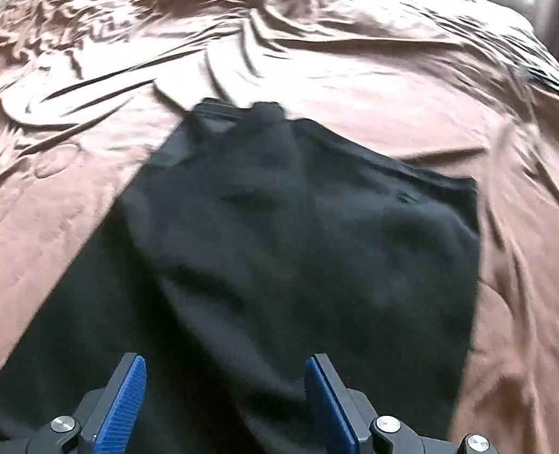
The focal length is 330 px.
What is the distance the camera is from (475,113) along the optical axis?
314 mm

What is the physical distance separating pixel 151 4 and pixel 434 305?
0.688 m

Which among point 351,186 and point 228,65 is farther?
point 228,65

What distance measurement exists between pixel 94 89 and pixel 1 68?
0.376m

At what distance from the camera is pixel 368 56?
381 millimetres

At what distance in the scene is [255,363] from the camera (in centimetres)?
15.5

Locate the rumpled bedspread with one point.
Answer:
(552, 236)

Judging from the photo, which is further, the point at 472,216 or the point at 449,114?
the point at 449,114

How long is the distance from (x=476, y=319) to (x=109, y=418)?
205 millimetres

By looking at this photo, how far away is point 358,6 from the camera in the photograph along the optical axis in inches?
17.85

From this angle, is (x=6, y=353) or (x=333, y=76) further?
(x=333, y=76)

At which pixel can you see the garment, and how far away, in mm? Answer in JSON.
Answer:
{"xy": [283, 262], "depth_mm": 188}

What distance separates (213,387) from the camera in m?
0.151

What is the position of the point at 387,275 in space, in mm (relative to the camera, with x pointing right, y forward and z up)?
(65, 189, -27)

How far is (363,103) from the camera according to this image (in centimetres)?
30.7

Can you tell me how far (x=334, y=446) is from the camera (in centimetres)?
7.3

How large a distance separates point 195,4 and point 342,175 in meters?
0.501

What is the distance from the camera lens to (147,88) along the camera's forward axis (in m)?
0.330

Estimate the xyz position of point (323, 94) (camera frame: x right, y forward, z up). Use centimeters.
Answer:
(4.7, 31.4, 13.4)
